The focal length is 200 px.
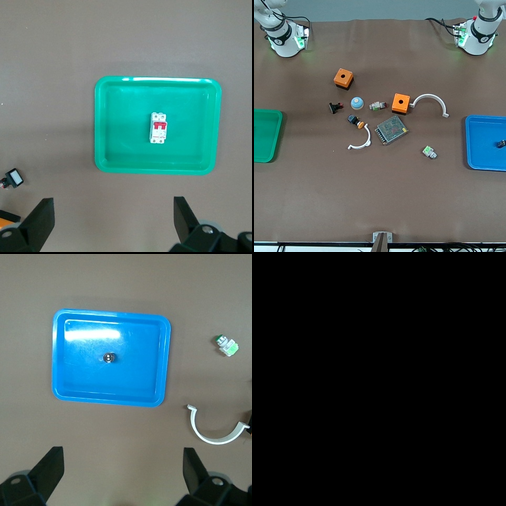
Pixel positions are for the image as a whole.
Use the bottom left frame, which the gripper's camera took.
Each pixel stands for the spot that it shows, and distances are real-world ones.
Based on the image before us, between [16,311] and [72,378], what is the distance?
0.251m

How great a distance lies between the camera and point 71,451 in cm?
66.1

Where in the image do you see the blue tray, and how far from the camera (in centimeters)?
(111, 380), 62.1 centimeters

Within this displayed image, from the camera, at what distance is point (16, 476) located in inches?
4.28

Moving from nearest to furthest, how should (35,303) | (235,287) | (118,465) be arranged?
(235,287)
(35,303)
(118,465)

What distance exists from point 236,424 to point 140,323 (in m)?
0.430

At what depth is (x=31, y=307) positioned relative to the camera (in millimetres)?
604

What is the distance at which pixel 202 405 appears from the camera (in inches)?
24.21

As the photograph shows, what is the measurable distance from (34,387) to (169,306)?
472 mm

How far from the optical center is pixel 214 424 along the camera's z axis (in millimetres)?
621

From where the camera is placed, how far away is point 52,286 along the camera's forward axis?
1.942ft

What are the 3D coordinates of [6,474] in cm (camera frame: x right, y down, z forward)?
(-39.7, 31.6, 68.9)

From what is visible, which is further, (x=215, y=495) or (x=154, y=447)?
(x=154, y=447)

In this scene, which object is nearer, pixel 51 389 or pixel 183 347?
pixel 183 347

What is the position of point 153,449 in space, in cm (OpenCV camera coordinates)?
(8.8, 22.2, 64.3)

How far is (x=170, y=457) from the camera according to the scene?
2.113 feet

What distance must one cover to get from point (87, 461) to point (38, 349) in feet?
1.252

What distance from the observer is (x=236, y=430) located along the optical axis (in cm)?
60.5
